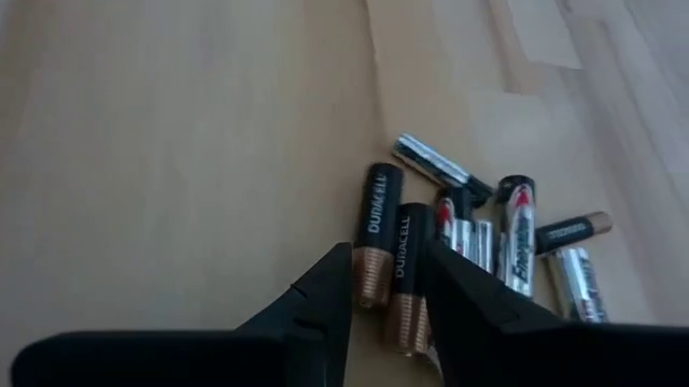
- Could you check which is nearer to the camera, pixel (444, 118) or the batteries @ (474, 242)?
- Should be the batteries @ (474, 242).
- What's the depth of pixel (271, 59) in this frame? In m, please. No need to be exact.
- Close to 0.15 m.
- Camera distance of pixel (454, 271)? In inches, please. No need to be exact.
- It's about 3 in away.
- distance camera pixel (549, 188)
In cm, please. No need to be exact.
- It's roughly 16 cm from the lens.
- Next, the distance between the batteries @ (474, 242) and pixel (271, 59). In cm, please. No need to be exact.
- ~11 cm
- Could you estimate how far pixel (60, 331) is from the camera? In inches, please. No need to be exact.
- The depth is 4 in.
